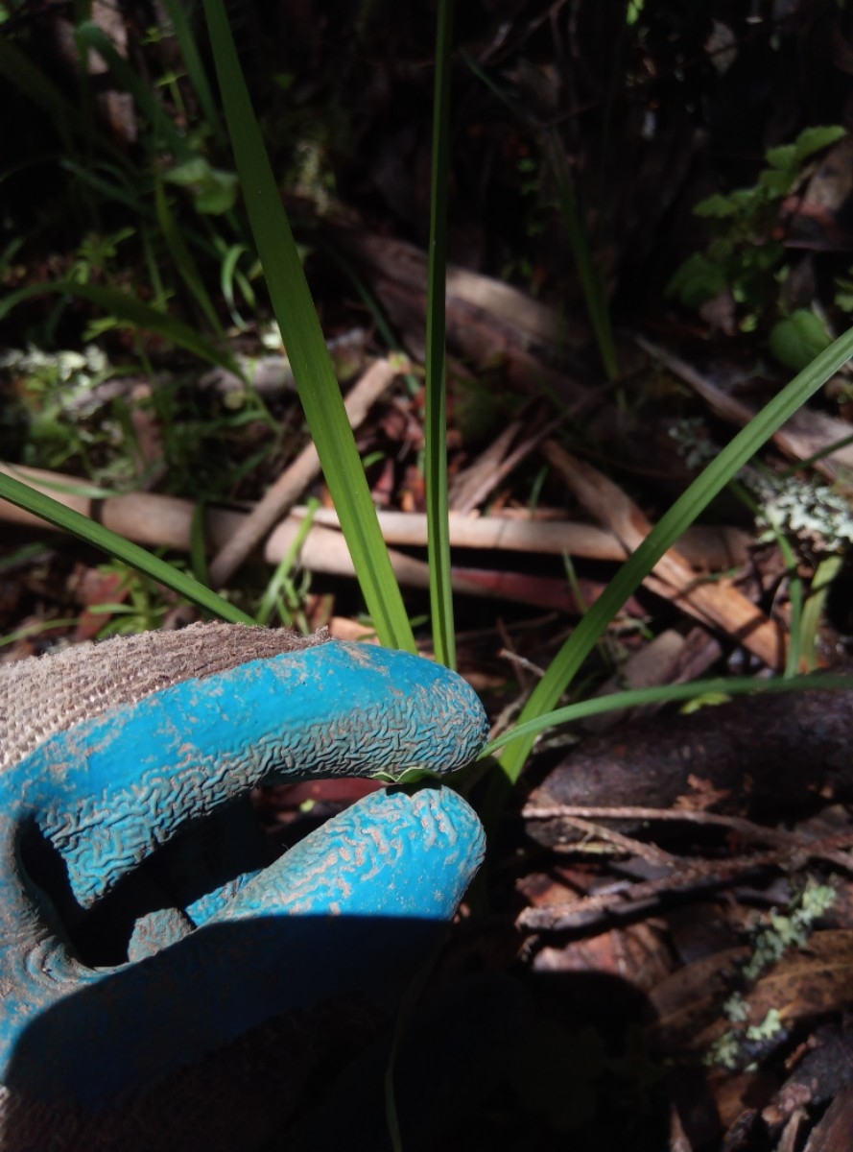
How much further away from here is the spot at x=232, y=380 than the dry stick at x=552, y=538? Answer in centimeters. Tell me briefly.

Estimated 5.9 cm.

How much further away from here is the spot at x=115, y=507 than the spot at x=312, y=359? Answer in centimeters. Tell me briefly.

Estimated 11.8 cm.

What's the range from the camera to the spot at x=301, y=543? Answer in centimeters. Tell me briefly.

32.4 cm or so.

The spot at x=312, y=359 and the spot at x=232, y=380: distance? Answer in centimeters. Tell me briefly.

~16.6 cm

